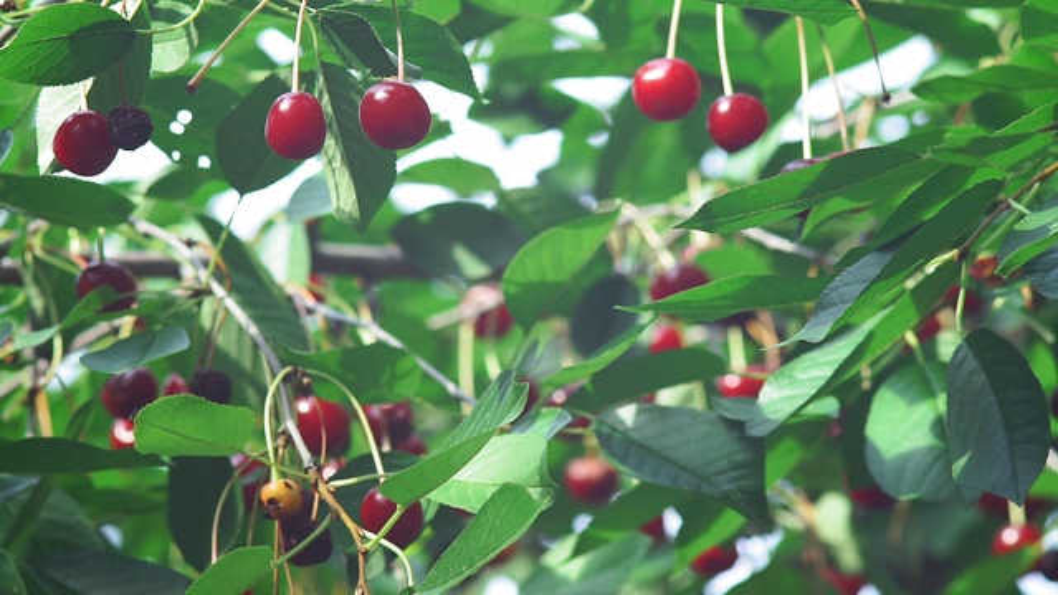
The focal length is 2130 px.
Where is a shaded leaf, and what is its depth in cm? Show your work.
Location: (996, 417)
Endpoints: (982, 329), (1009, 499)
Size in pixels = sqrt((1009 - 982)**2 + (499 - 329)**2) = 172 px
Actual size ~ 4.9 cm
Distance = focal length * actual size / size in pixels = 2130 * 4.9 / 172 = 60.7 cm
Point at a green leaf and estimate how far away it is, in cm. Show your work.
Location: (805, 187)
Endpoints: (680, 223), (918, 154)
Size in pixels = sqrt((918 - 680)**2 + (223 - 154)**2) = 248 px
Actual size ~ 6.6 cm
Distance = focal length * actual size / size in pixels = 2130 * 6.6 / 248 = 56.7 cm
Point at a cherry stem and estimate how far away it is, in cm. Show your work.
Location: (804, 91)
Endpoints: (799, 17), (807, 157)
Size in pixels = sqrt((807 - 799)**2 + (157 - 17)**2) = 140 px
Actual size ~ 4.4 cm
Distance = focal length * actual size / size in pixels = 2130 * 4.4 / 140 = 66.9 cm
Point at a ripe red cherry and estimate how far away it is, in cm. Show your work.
Location: (296, 126)
Endpoints: (296, 91), (296, 159)
Size in pixels = 159 - 91 = 68 px
Actual size ~ 1.9 cm
Distance = focal length * actual size / size in pixels = 2130 * 1.9 / 68 = 59.5 cm
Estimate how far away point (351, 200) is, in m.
0.617
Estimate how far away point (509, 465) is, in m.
0.562
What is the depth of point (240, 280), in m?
0.737
